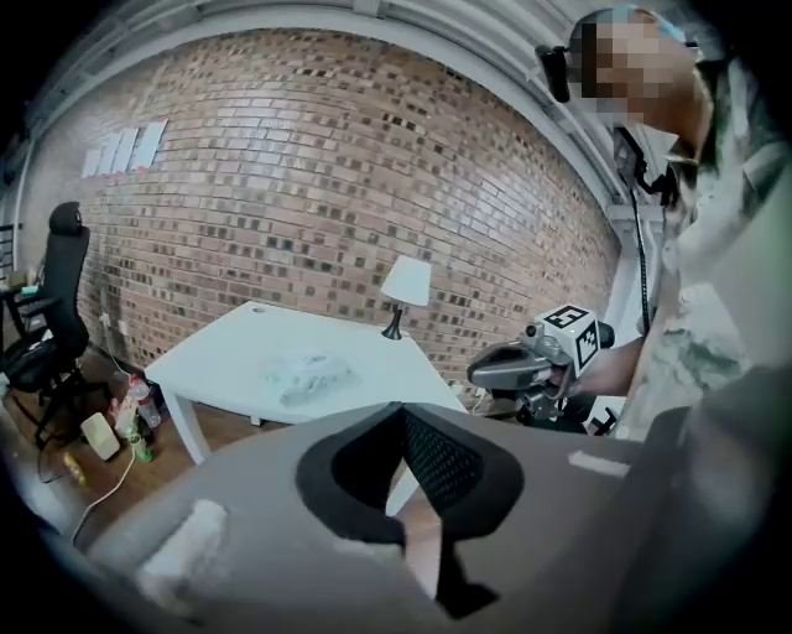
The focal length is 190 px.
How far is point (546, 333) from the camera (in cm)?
22.7
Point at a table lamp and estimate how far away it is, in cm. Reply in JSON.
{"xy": [408, 280], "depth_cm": 71.7}
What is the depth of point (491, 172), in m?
0.83
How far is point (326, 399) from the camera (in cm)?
37.4
